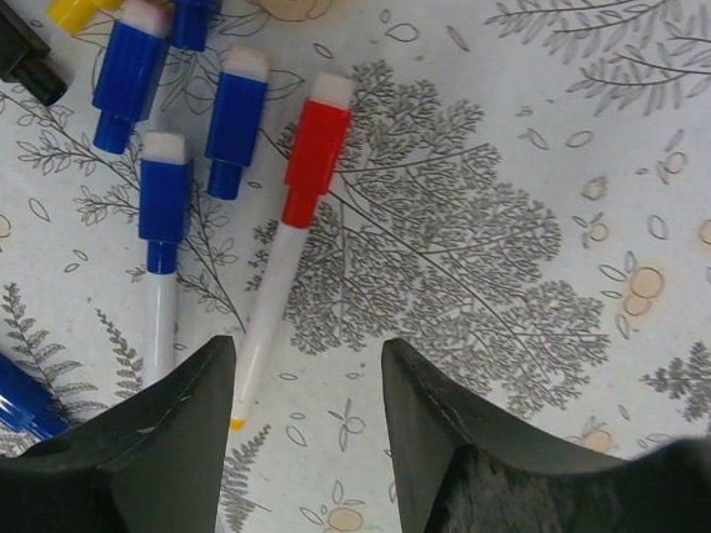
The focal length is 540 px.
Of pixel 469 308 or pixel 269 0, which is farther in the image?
pixel 469 308

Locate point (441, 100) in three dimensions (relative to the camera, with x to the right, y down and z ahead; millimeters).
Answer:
(24, -47, 156)

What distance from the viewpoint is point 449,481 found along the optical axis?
78 millimetres

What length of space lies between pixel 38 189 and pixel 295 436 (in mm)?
115

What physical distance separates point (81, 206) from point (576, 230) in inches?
5.93

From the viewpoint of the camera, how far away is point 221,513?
0.194m

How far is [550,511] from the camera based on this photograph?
0.048 metres

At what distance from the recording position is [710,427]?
0.197 metres

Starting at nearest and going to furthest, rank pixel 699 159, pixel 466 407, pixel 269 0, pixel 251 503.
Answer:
pixel 466 407
pixel 269 0
pixel 699 159
pixel 251 503

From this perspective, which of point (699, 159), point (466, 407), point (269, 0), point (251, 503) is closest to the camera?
point (466, 407)

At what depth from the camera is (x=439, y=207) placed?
0.543 feet

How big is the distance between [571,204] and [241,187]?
0.325ft

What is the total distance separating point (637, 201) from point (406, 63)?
3.21 inches

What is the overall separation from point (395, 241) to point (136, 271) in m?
0.081

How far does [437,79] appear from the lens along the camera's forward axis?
15.4 centimetres

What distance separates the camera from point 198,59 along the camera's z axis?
147 millimetres

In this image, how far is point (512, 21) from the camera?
0.497 feet

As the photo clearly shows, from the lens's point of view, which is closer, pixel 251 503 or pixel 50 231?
pixel 50 231

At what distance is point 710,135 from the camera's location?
165 millimetres

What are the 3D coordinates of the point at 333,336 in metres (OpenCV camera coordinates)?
(-0.008, 0.023, 0.176)

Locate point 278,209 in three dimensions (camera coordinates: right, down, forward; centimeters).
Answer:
(-2.4, -1.7, 16.2)

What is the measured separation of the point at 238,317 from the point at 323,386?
37 mm
